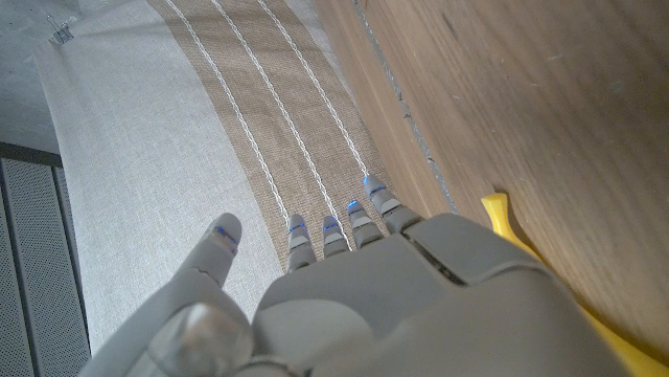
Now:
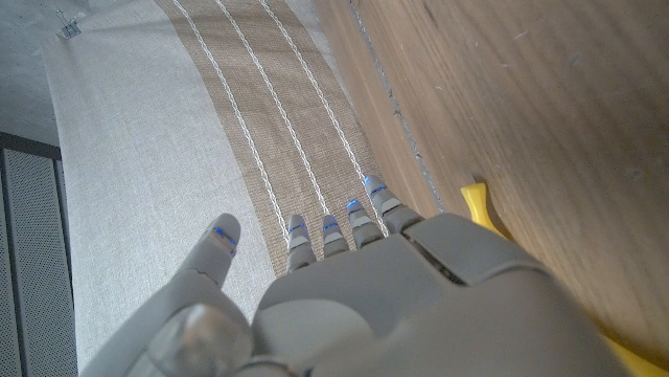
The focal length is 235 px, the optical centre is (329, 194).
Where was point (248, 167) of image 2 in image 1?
[253, 170]
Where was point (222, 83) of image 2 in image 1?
[222, 85]
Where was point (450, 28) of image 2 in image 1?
[472, 42]
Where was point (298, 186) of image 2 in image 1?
[304, 188]
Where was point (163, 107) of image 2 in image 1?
[163, 112]
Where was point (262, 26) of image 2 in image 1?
[260, 25]
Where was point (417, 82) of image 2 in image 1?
[432, 89]
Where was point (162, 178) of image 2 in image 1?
[166, 184]
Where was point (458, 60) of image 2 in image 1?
[480, 73]
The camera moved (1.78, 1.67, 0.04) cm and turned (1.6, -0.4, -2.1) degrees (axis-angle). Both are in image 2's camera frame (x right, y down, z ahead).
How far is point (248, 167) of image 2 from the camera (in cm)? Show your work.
In image 1: (253, 170)
Lens distortion: small
With the camera's turn undone = (253, 170) rotated by (-1.6, 0.4, 2.1) degrees = (256, 174)
Shift in x = 256 − 248 = 8 px, too small to triangulate
Estimated depth ≈ 57.0 cm
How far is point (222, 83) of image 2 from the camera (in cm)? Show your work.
In image 1: (222, 85)
Lens distortion: small, but non-square pixels can throw off triangulation
Estimated depth ≈ 62.6 cm
